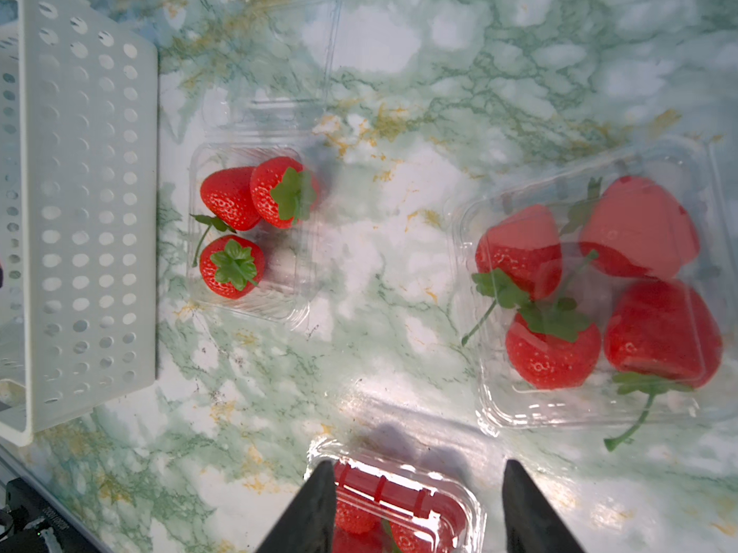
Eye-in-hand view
**Estimate the strawberry at 233,263's real width, not how big it looks in the image. Report lengths in cm.**
It's about 4 cm across.

**Tell me how far into the scene the white perforated plastic basket sits, measured from the camera. Report lengths in cm.**
It's about 21 cm away.

**What's the camera's distance to the container at 629,224 in cm?**
Around 14 cm.

**Work out how far the strawberry at 233,263 is from the container at 629,224. Report lengths in cm.**
Looks like 22 cm.

